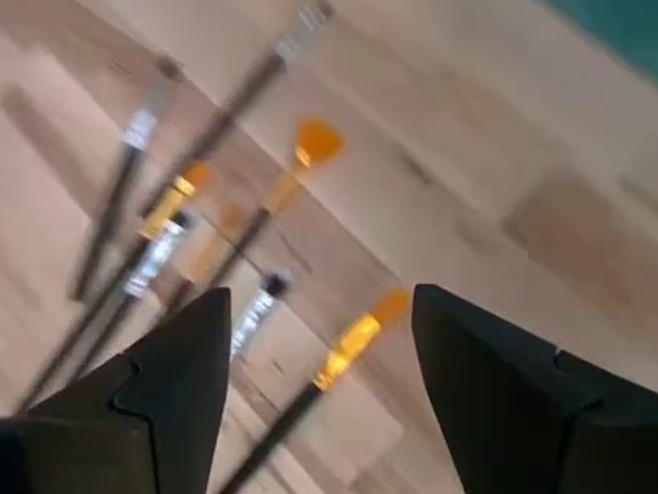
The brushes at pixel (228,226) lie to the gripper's left.
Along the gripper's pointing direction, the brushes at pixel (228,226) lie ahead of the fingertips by 13 cm.
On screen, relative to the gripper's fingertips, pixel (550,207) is higher.
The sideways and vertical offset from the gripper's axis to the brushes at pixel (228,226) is 4 cm left and 4 cm down.
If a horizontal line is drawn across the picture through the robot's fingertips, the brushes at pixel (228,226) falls above it.
